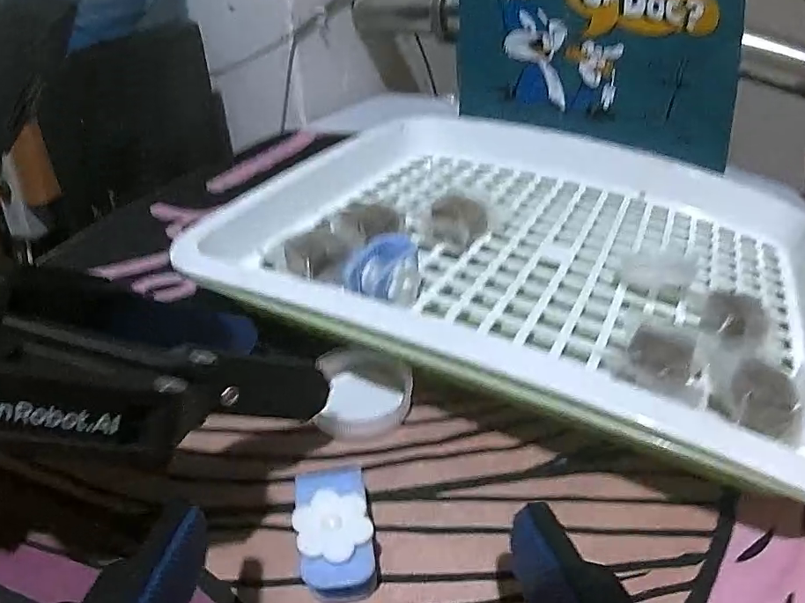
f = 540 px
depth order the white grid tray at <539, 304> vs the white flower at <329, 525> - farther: The white grid tray.
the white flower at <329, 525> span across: 2.0 centimetres.
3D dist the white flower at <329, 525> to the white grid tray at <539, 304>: 14.4 centimetres.
